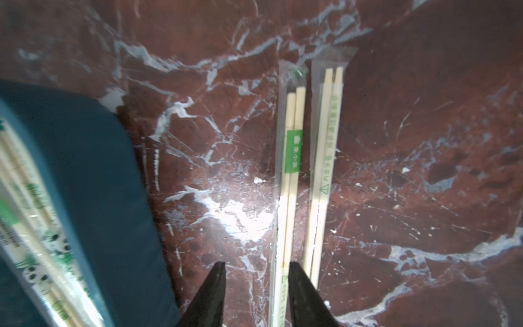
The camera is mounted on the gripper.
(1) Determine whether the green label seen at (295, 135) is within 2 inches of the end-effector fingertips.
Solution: No.
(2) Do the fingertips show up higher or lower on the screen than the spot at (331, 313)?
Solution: Higher.
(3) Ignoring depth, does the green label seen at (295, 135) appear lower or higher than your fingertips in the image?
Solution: Higher.
